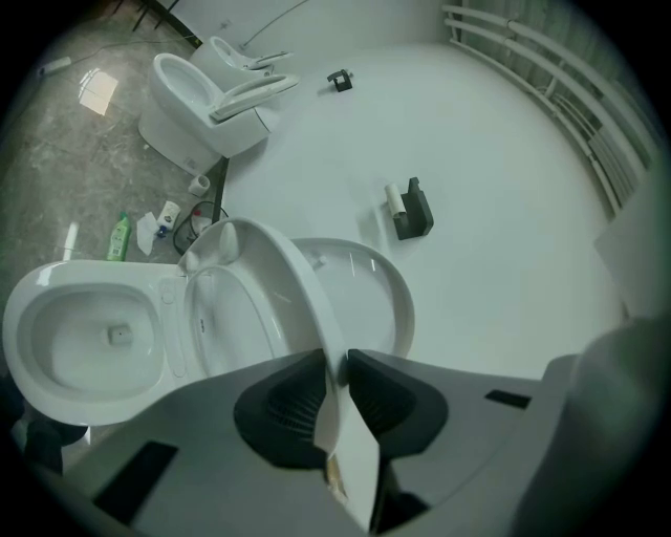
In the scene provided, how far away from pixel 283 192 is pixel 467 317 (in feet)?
3.012

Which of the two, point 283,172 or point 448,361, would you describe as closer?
point 448,361

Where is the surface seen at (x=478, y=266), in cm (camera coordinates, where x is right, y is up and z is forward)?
(48.2, 1.6, 43.5)

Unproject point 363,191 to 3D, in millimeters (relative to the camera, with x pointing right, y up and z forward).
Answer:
(105, 321, 590)

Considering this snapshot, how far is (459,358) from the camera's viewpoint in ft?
1.364

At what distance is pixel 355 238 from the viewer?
1.880 ft

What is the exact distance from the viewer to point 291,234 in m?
0.653

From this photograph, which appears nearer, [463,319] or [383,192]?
[463,319]

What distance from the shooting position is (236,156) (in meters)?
0.915

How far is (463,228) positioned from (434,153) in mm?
355

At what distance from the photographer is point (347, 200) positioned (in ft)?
1.979

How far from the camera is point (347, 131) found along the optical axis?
0.659 m

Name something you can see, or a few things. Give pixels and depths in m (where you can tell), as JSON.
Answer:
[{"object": "raised lid", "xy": [367, 283], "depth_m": 0.343}, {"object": "black wall holder", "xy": [412, 207], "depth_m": 0.490}, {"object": "bowl", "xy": [30, 352]}]

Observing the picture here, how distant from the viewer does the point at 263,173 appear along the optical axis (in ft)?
2.553

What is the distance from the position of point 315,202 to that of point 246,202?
440 millimetres

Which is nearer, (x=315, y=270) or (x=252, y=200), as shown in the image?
(x=315, y=270)

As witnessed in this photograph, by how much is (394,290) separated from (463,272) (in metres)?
0.324

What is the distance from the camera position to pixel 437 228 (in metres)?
0.492
